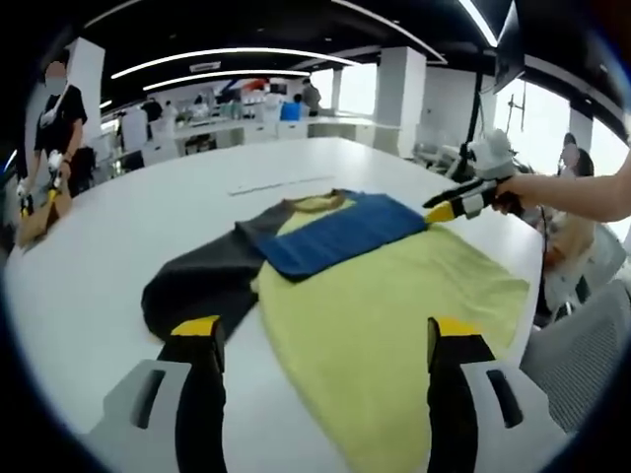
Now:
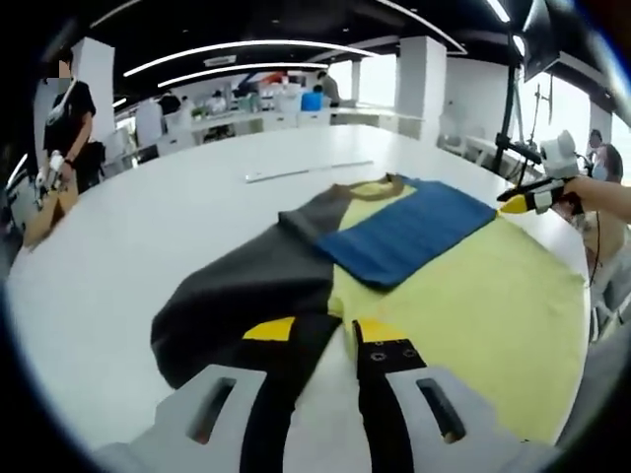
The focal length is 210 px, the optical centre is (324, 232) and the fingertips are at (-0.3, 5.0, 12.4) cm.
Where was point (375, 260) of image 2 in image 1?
[295, 258]
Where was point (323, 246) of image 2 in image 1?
[260, 247]
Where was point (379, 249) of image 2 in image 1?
[302, 250]
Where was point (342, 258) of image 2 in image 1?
[271, 256]
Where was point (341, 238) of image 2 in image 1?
[275, 242]
